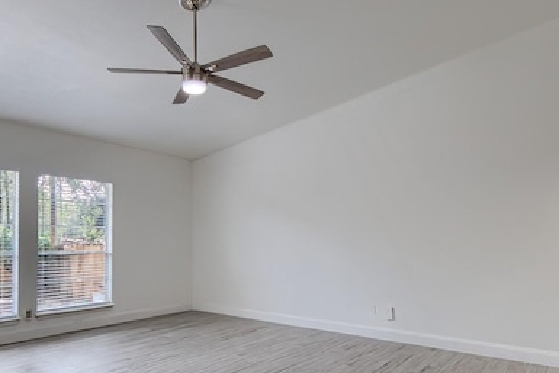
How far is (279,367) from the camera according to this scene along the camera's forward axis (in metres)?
4.09

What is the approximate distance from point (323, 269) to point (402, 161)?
1.75 meters

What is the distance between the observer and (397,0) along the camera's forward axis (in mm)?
3937

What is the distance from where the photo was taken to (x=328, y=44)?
4.41m

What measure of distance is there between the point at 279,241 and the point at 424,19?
340 cm

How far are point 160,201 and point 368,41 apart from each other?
404cm

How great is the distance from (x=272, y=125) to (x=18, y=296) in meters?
4.20

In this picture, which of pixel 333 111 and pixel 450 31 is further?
pixel 333 111

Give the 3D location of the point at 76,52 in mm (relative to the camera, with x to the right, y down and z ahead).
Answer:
(-1854, -1204, 3746)

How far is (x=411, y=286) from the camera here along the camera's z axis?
5333 mm

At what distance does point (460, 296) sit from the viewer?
5.04m

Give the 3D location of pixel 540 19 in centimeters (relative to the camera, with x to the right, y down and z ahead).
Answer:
(254, -162, 484)

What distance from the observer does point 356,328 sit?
220 inches

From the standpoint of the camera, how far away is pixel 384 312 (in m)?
5.44

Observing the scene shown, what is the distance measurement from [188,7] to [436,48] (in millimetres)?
2841

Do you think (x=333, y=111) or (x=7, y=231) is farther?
(x=333, y=111)

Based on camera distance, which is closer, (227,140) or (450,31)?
(450,31)

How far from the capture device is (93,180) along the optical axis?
5.87 meters

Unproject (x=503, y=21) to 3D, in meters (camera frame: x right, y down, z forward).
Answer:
(2.13, -1.58, 4.70)

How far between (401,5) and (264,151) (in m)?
3.14

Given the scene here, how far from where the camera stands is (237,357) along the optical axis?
173 inches
